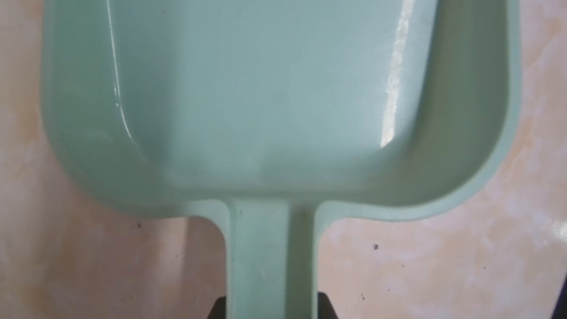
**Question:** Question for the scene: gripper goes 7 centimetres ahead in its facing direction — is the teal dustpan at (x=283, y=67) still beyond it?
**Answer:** no

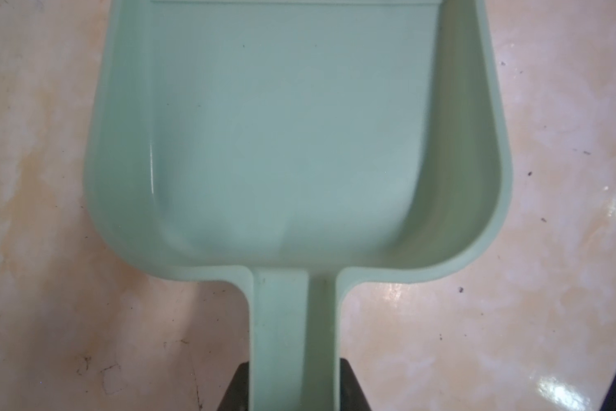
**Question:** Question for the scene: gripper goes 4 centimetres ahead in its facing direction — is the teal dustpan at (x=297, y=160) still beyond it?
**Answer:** yes

